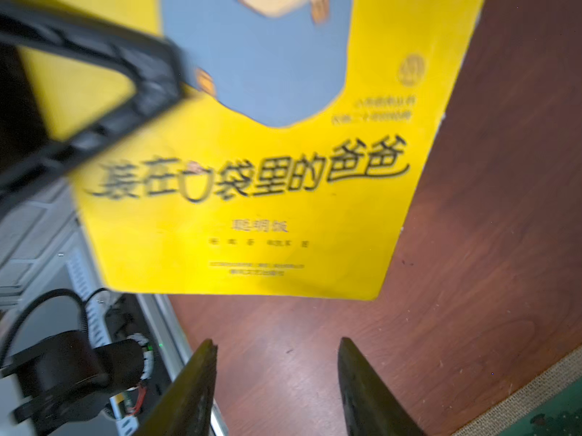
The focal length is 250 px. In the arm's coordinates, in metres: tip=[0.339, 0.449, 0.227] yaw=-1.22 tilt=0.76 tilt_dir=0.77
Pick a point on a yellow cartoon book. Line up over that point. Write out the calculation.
Yellow cartoon book: at (254, 194)
Spot straight below the gripper: (348, 301)
Error right in the picture ≈ -0.010 m
Error up in the picture ≈ 0.059 m
Picture right, in the arm's axes = (cos(yaw), sin(yaw)) = (cos(-1.22), sin(-1.22)) = (0.344, -0.939)
Picture up, in the arm's axes = (-sin(yaw), cos(yaw)) = (0.939, 0.344)
Move = error right * picture right + error up * picture up = -0.010 * (0.344, -0.939) + 0.059 * (0.939, 0.344) = (0.052, 0.030) m
Goal = tip + move = (0.339, 0.449) + (0.052, 0.030) = (0.391, 0.479) m
Length of the move = sqrt(0.052^2 + 0.030^2) = 0.060 m
Lined up before moving (within 0.02 m)? 0.060 >= 0.02, so no
